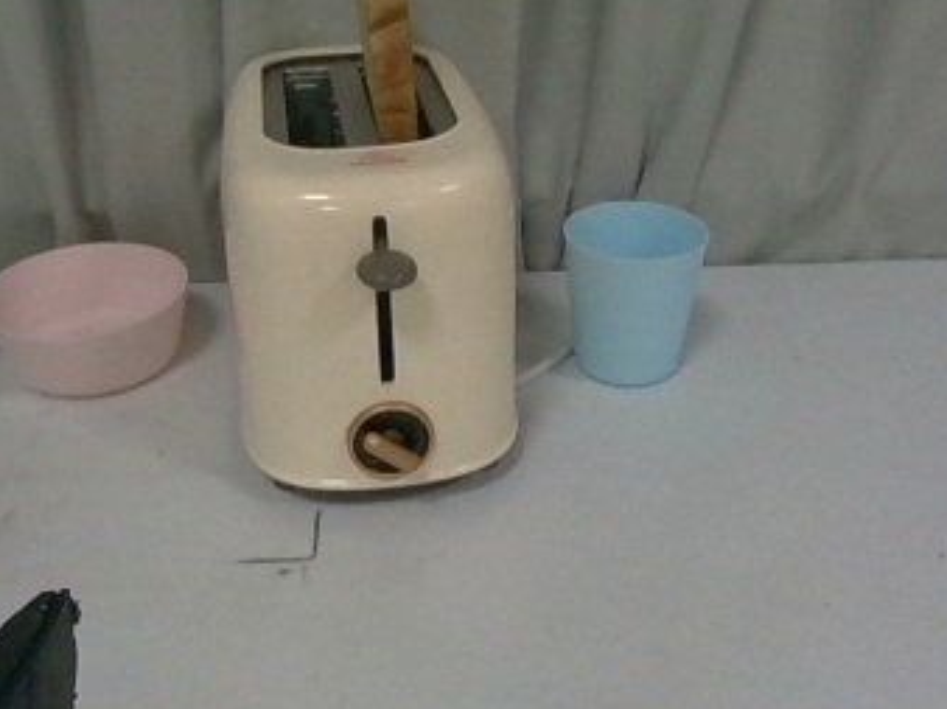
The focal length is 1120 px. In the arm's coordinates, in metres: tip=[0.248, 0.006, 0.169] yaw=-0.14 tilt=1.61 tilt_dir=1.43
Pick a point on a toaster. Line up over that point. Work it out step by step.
Toaster: at (374, 256)
Going straight down, the gripper lands: below the image
Gap right in the image ≈ -0.021 m
Gap up in the image ≈ 0.338 m
Image right, in the arm's axes = (cos(yaw), sin(yaw)) = (cos(-0.14), sin(-0.14)) = (0.990, -0.140)
Image up, in the arm's axes = (-sin(yaw), cos(yaw)) = (0.140, 0.990)
Move = gap right × image right + gap up × image up = -0.021 × (0.990, -0.140) + 0.338 × (0.140, 0.990) = (0.027, 0.338) m
Goal = tip + move = (0.248, 0.006) + (0.027, 0.338) = (0.275, 0.344) m
Length of the move = √(0.027² + 0.338²) = 0.339 m
Lined up before the move (within 0.02 m)? 0.339 ≥ 0.02, so no
